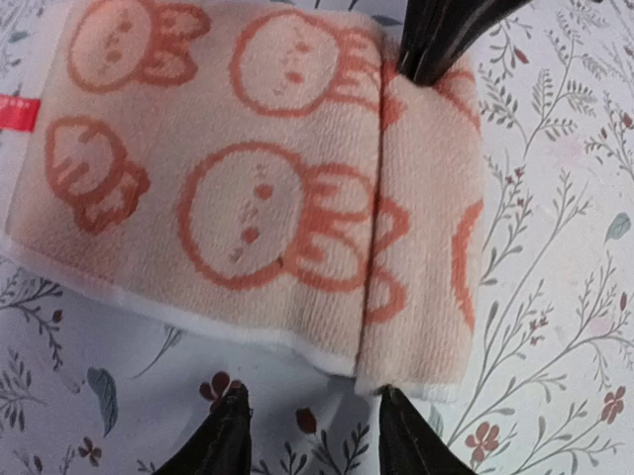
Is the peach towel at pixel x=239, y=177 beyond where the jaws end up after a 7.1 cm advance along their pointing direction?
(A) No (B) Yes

A

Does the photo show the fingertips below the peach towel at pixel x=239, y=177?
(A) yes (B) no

A

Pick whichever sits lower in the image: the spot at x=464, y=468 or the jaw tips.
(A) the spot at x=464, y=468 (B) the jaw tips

A

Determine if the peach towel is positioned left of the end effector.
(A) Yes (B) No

A

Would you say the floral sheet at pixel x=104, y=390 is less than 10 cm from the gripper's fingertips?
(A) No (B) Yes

B

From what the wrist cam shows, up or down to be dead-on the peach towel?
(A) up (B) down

A

